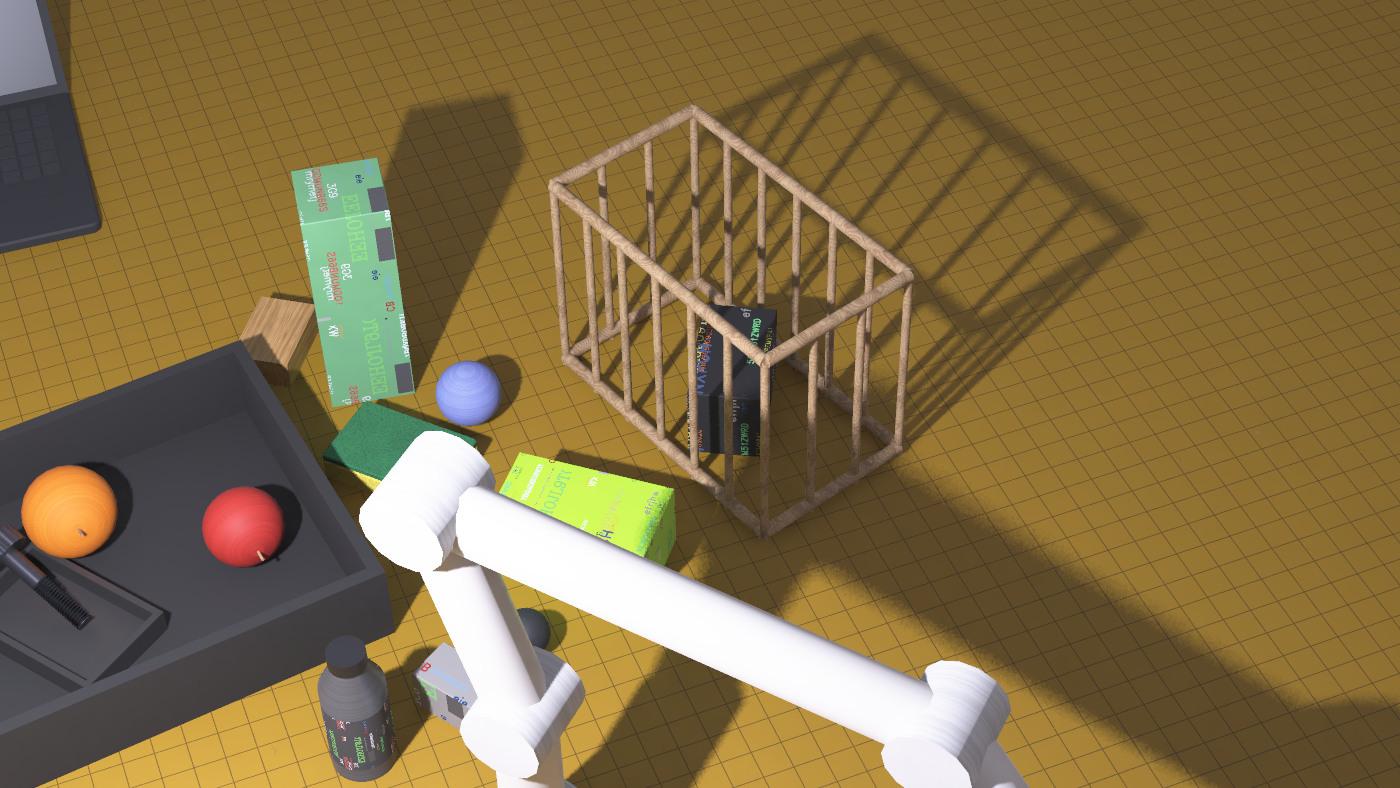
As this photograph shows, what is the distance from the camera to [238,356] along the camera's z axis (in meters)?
2.096

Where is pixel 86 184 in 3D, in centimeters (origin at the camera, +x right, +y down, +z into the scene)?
(-58.5, -20.0, 235.0)

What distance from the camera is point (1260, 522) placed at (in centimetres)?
204.9

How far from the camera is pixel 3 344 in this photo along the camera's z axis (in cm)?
221.7

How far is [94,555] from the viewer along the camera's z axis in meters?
2.038

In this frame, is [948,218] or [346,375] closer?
[346,375]

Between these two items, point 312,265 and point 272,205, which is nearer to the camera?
point 312,265

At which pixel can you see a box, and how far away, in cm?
(744, 380), 207.3 cm

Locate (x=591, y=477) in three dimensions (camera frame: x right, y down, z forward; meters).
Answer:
(-0.088, 0.068, 2.009)

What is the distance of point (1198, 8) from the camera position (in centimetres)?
253.7

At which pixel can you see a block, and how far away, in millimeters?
[280,338], 2177 millimeters

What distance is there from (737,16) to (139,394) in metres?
0.792

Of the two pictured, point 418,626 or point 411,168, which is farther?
point 411,168

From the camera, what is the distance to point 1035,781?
6.140 ft

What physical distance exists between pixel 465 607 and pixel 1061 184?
942 millimetres

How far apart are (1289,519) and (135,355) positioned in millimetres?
1017

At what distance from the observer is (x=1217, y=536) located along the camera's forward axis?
80.29 inches

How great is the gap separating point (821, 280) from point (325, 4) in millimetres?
658

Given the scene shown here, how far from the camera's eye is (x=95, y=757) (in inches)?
74.52
